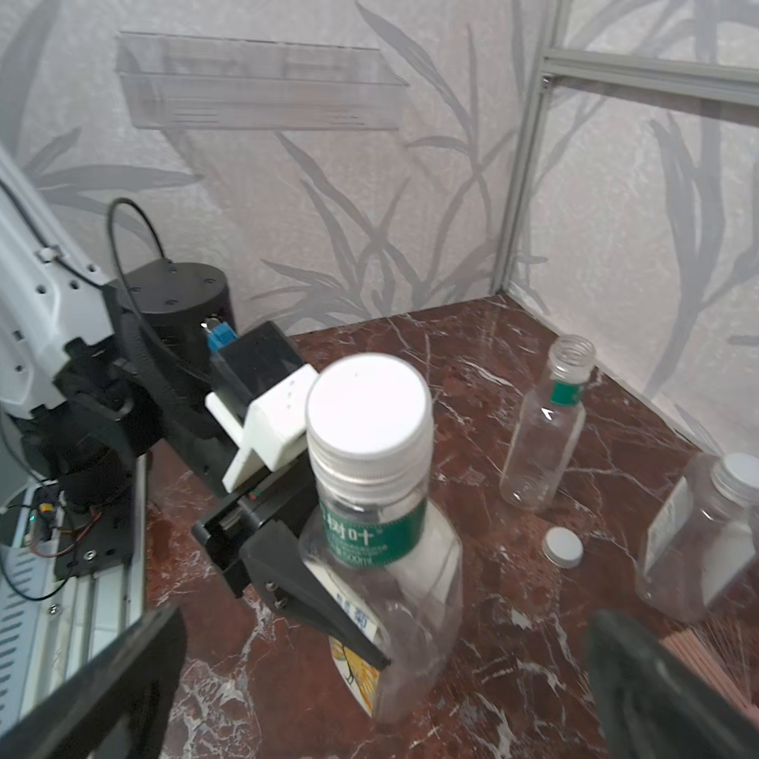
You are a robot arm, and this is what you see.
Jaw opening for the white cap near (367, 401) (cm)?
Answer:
approx. 3.8 centimeters
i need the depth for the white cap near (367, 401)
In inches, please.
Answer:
approx. 5.2 inches
